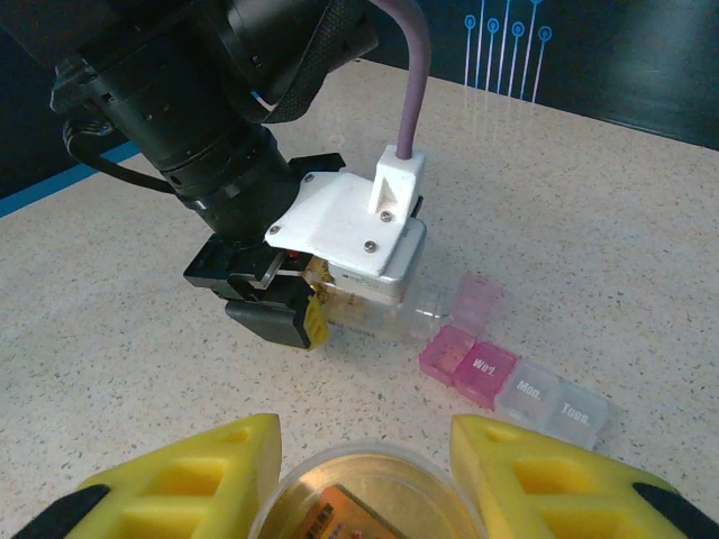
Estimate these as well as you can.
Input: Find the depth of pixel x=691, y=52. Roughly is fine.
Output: 435 mm
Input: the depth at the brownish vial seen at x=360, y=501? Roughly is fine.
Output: 74 mm
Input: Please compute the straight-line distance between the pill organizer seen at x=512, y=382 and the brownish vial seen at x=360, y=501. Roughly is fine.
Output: 229 mm
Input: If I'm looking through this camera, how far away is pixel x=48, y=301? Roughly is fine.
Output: 422 mm
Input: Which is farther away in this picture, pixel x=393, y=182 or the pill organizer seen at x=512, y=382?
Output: The pill organizer seen at x=512, y=382
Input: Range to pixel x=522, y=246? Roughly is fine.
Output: 397 mm
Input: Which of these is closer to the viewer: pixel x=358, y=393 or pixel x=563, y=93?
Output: Pixel x=358, y=393
